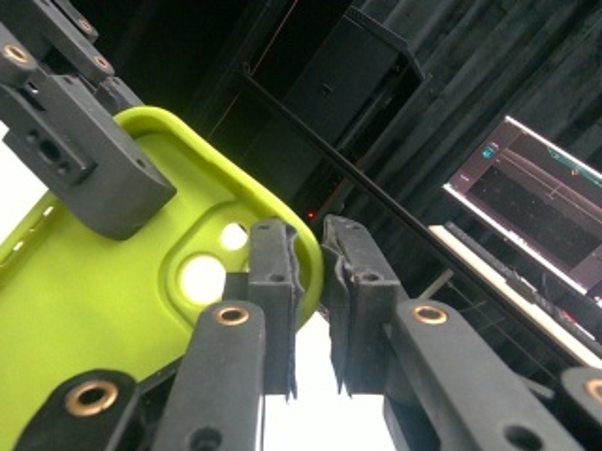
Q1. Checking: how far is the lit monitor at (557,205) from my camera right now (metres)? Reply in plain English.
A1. The distance from the camera to the lit monitor at (557,205) comes out to 1.51m.

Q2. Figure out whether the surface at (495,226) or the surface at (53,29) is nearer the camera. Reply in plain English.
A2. Of the surface at (53,29) and the surface at (495,226), nearest the camera position is the surface at (53,29).

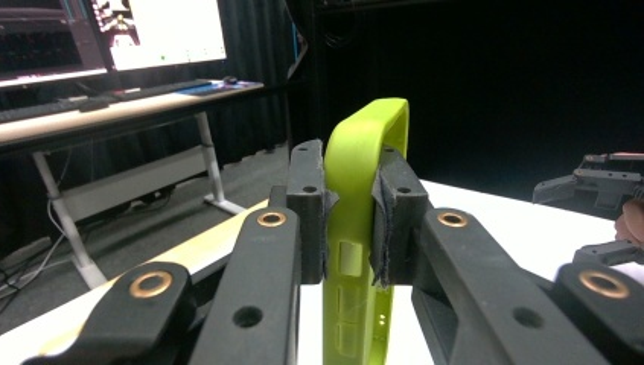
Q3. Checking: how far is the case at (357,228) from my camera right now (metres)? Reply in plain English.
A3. The distance from the camera to the case at (357,228) comes out to 0.10m.

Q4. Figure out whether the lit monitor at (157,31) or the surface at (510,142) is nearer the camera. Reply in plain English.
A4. Of the surface at (510,142) and the lit monitor at (157,31), nearest the camera position is the surface at (510,142).

